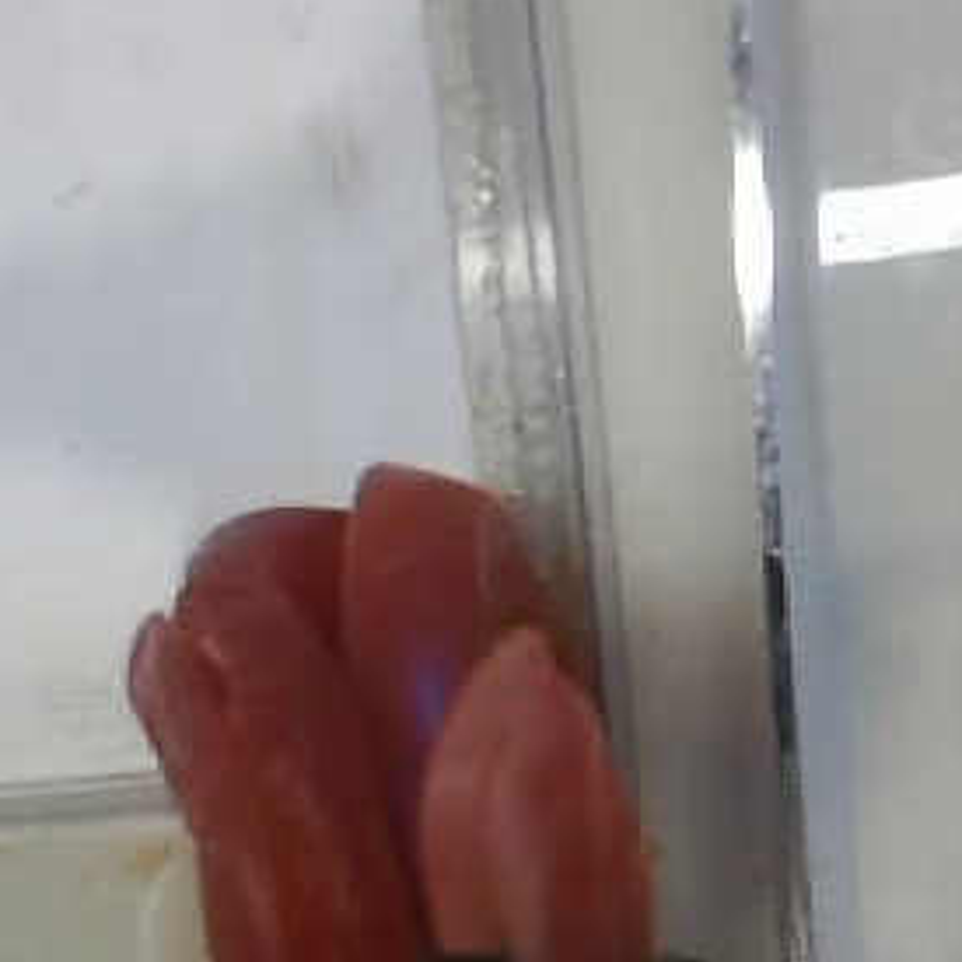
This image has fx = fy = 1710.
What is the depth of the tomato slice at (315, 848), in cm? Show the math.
Real size: about 1.9 cm
Edges: (200, 882), (384, 828)
Apparent size = sqrt((384 - 200)^2 + (882 - 828)^2) = 192 px
Distance from the camera = focal length * real size / apparent size = 1710 * 1.9 / 192 = 16.9 cm
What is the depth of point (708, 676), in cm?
22.2
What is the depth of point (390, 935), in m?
0.17
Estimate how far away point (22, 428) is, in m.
0.23
